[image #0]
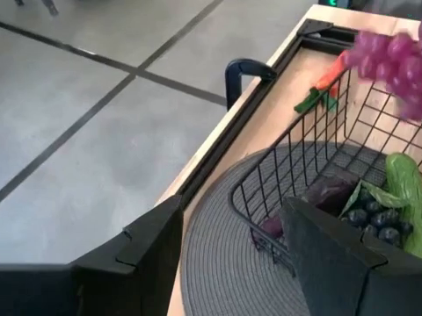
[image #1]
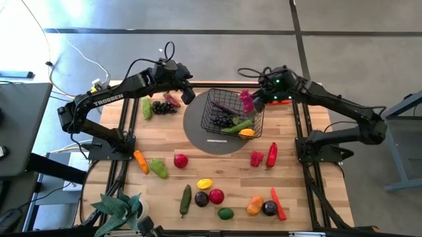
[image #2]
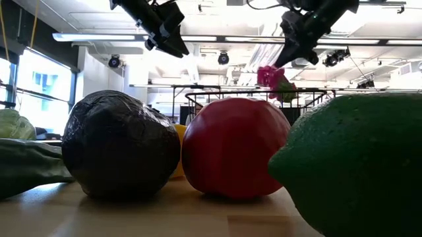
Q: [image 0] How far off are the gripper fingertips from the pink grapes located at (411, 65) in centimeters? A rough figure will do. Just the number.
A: 24
